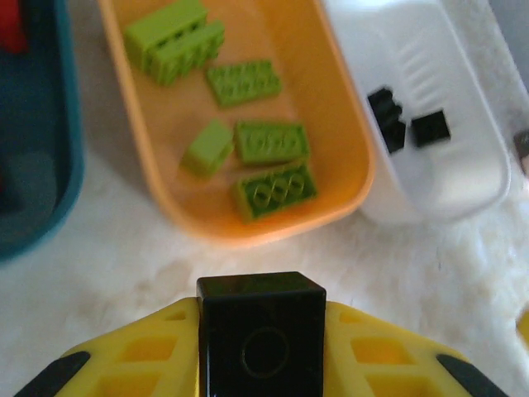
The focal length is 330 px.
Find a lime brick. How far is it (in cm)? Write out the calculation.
Position in the image: (240, 83)
Edge pixels: (240, 64), (249, 100)
Size in the image = sqrt((249 - 240)^2 + (100 - 64)^2) = 37 px
Real size ≈ 3.2 cm
Distance = focal length * real size / size in the image = 330 * 3.2 / 37 = 28.5 cm
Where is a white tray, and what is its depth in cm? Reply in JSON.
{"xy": [401, 45], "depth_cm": 36.9}
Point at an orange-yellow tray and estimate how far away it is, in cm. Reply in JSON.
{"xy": [289, 32], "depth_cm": 28.4}
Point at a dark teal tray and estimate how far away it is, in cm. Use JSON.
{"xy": [41, 126], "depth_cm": 21.0}
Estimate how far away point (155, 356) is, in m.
0.07
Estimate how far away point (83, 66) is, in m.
0.23
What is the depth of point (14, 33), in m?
0.20
